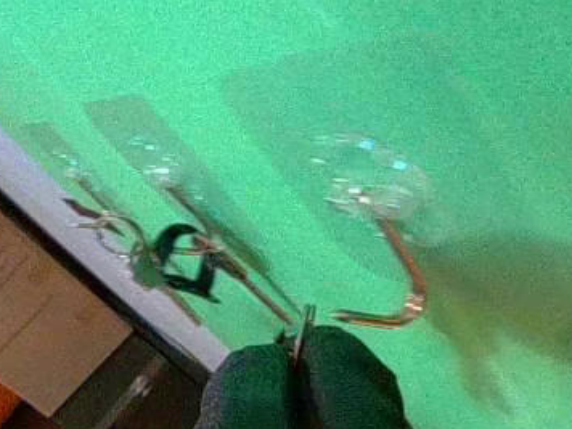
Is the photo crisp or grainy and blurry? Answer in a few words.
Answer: Grainy and somewhat blurry.
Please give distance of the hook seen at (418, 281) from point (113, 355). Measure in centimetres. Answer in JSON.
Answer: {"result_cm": 80.4}
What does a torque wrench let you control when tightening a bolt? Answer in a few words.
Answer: How tightly it is turned (the torque).
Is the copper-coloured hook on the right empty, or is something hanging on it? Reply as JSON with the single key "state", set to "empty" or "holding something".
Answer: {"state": "empty"}
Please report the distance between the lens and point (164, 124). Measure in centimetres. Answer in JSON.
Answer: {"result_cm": 14.8}
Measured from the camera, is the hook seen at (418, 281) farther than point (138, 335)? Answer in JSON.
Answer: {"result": false}
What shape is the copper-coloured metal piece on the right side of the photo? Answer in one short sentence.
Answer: It is a thin rod bent into a hook, a bit like the letter J.
